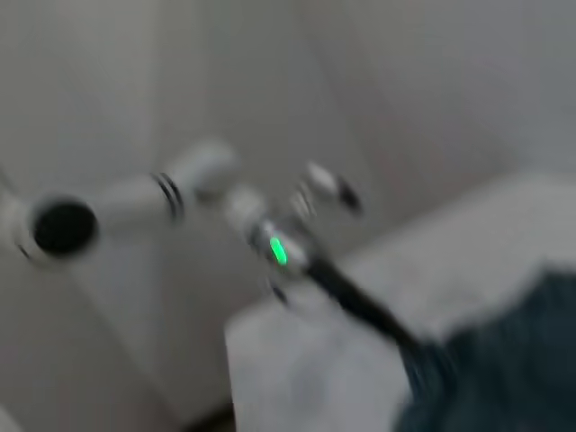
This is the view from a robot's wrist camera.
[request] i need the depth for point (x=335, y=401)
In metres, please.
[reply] 0.583 m
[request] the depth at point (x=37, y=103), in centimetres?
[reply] 134.3 cm
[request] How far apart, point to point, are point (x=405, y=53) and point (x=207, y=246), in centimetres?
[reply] 81.0 cm
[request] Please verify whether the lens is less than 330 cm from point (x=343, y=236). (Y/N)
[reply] Y
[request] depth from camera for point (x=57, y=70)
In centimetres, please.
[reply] 133.3 cm
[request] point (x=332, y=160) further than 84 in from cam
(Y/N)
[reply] N
